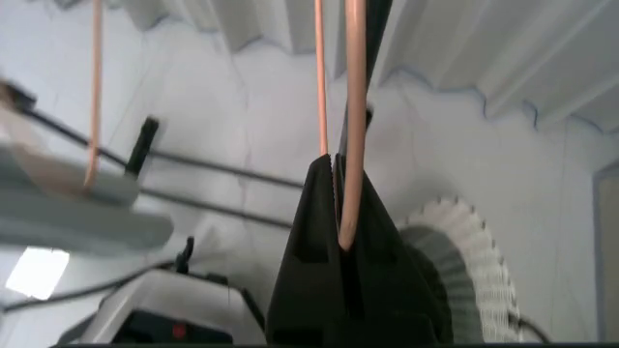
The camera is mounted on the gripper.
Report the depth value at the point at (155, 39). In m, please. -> approx. 1.277 m
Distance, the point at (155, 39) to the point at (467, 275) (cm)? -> approx. 139.1 cm
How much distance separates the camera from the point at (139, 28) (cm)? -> approx. 126.5 cm
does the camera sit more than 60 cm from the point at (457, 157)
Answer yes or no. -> yes
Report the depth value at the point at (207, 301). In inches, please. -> approx. 29.5 in
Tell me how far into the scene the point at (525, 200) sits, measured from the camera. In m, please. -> approx. 1.067 m
